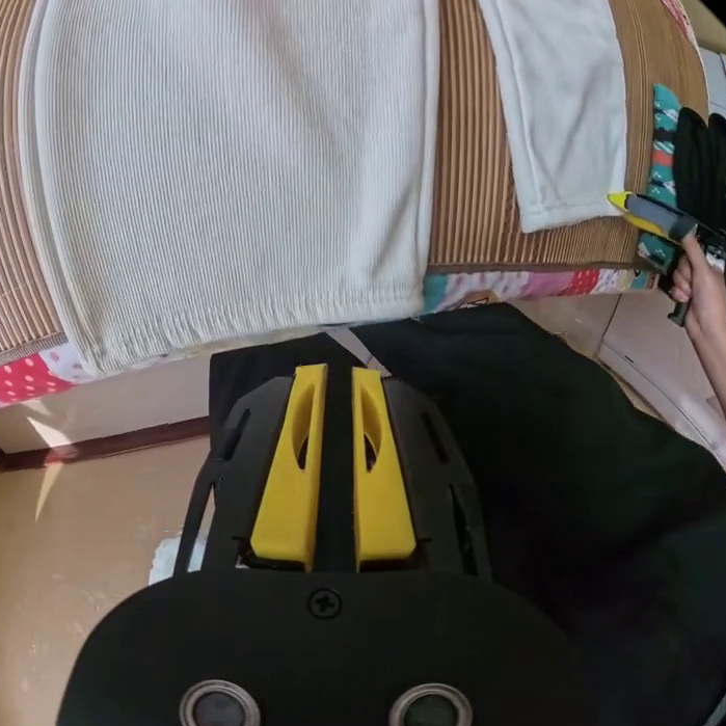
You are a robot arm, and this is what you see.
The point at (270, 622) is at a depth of 0.039 m.
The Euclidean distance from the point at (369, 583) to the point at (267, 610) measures 0.021 m.
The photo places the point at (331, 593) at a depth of 0.046 m.
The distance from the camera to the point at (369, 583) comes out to 0.048 m.
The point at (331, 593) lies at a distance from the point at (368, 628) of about 0.010 m.
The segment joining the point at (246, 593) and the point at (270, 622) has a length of 0.008 m.
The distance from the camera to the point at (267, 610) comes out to 0.041 m.
